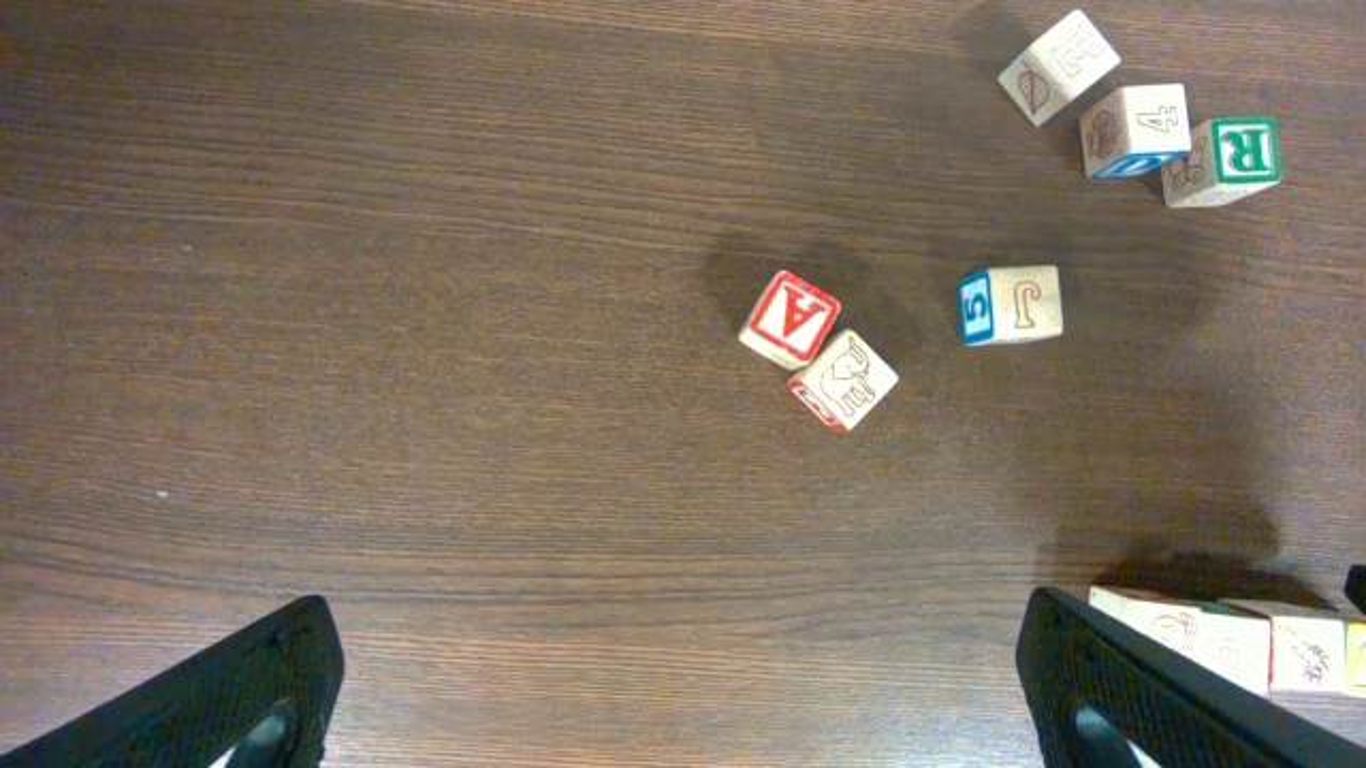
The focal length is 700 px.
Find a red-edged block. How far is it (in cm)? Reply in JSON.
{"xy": [790, 323], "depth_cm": 28.5}
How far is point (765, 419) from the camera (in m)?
0.313
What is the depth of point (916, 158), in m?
0.327
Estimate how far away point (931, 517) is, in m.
0.314
